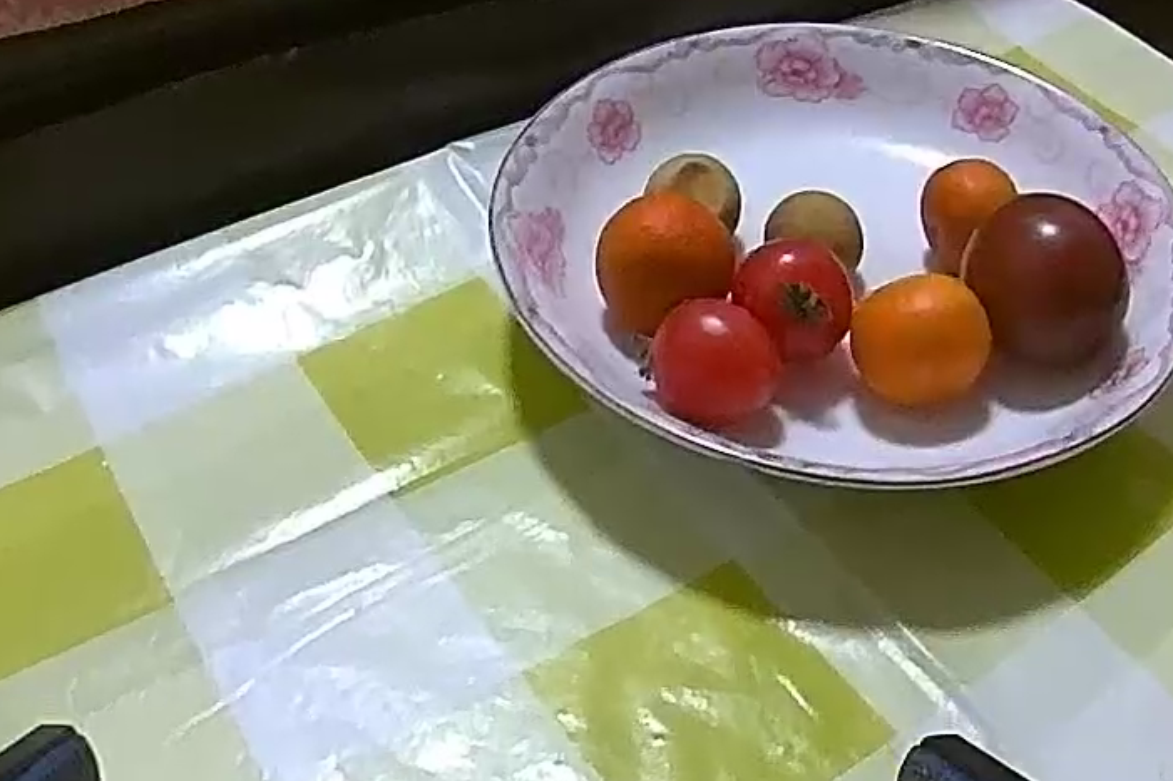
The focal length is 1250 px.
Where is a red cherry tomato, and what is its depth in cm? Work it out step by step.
Position in the image: (713, 360)
Edge pixels: (650, 362), (780, 362)
Apparent size = 780 - 650 = 130 px
True size ~ 3.0 cm
Depth = focal length * true size / apparent size = 1250 * 3.0 / 130 = 28.8 cm
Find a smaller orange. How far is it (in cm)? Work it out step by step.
Position in the image: (917, 338)
Edge pixels: (900, 278), (942, 405)
Apparent size = sqrt((942 - 900)**2 + (405 - 278)**2) = 134 px
True size ~ 3.1 cm
Depth = focal length * true size / apparent size = 1250 * 3.1 / 134 = 28.9 cm
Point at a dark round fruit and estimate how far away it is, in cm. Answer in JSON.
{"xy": [1048, 270], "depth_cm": 26.7}
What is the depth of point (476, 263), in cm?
33.8
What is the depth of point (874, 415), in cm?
28.7
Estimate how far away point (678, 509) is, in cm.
28.3
